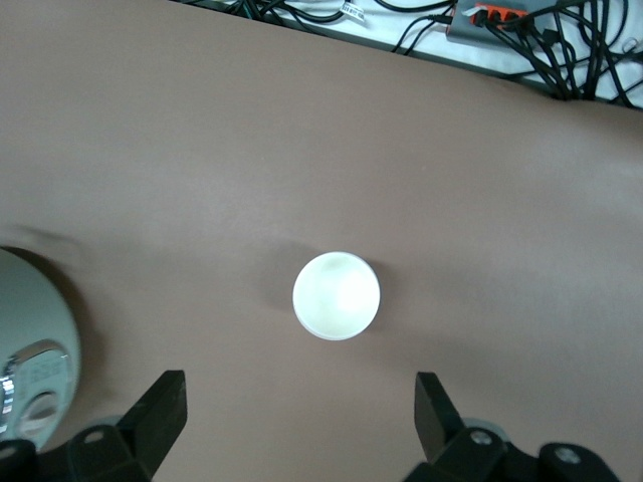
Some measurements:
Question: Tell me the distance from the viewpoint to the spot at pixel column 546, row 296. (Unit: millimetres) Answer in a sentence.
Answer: The estimated depth of the spot at pixel column 546, row 296 from the camera is 420 mm.

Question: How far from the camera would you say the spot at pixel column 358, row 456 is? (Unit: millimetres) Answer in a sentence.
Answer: The photo places the spot at pixel column 358, row 456 at a depth of 429 mm.

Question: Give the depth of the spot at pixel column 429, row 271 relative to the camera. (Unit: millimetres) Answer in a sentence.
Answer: The camera sees the spot at pixel column 429, row 271 at a depth of 425 mm.

